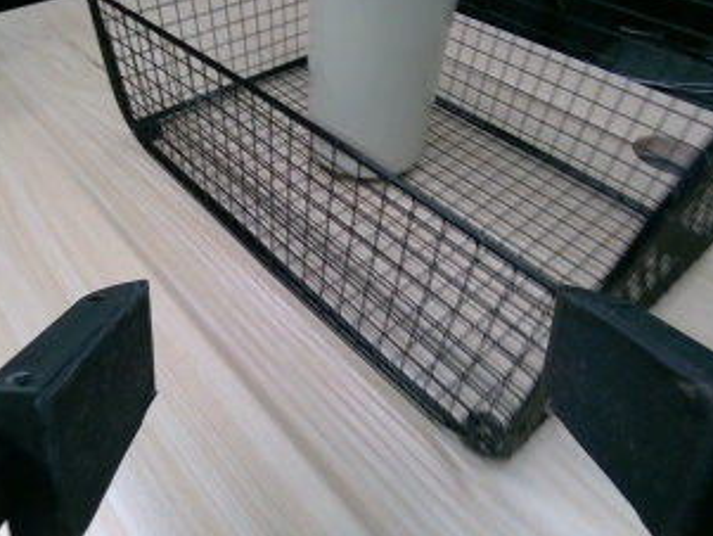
Distance from the tumbler at pixel (377, 67) to the spot at (453, 100)? Use a full sentence. Measured in 3D, the distance from the spot at (453, 100) to the tumbler at pixel (377, 67) is 6.2 inches.
The spot at (437, 390) is less than 23 inches from camera, true? Reply YES or NO. YES
Give the pixel coordinates of the basket. (354, 271)
